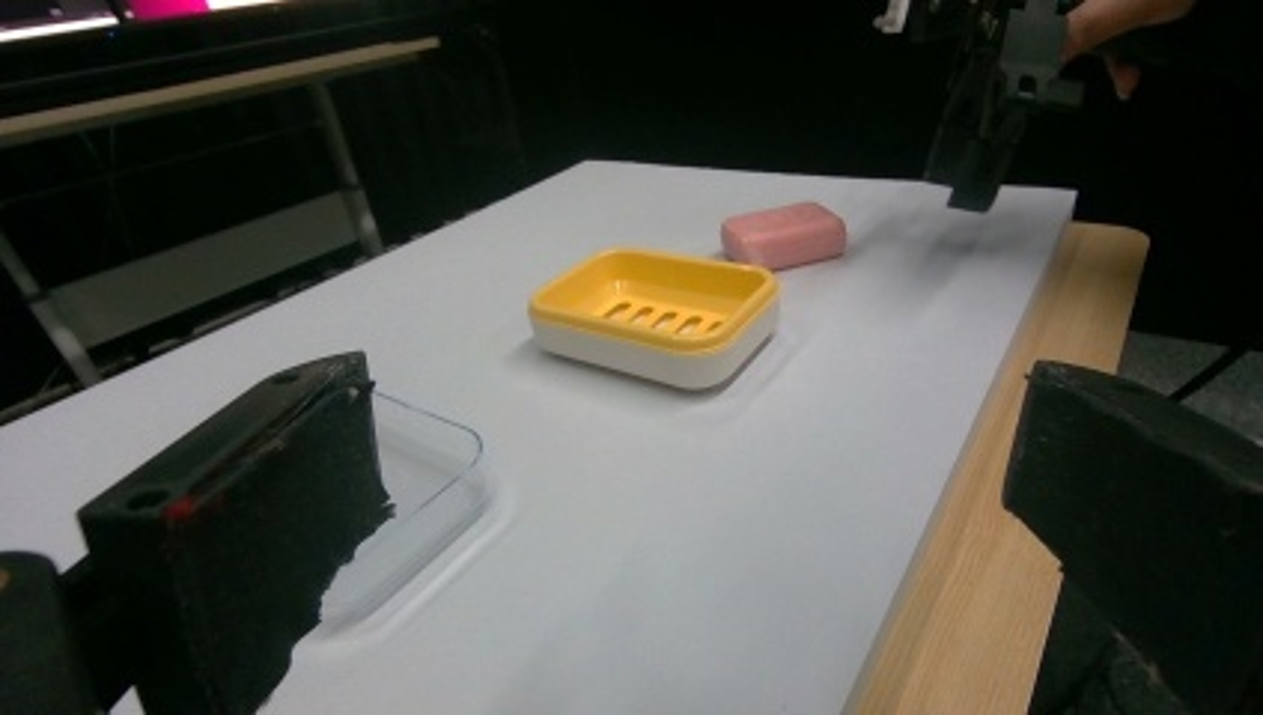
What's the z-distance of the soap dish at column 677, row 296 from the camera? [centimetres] 40.8 cm
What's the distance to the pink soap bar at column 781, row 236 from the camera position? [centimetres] 44.2 cm
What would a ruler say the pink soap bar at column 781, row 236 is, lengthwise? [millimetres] 84 mm
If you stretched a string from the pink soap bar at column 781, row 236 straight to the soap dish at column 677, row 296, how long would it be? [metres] 0.092 m
